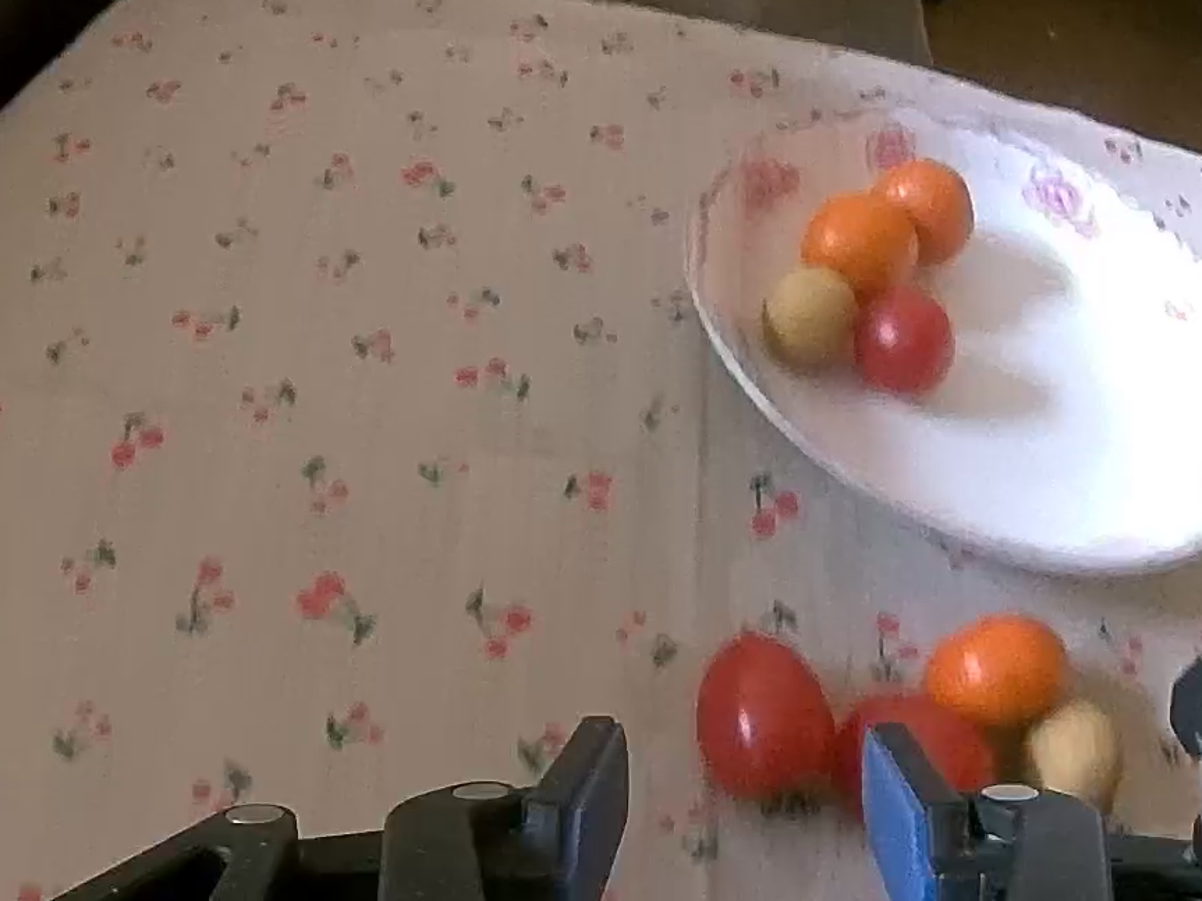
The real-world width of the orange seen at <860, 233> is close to 3 cm.
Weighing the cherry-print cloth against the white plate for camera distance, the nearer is the cherry-print cloth.
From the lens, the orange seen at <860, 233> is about 29 cm away.
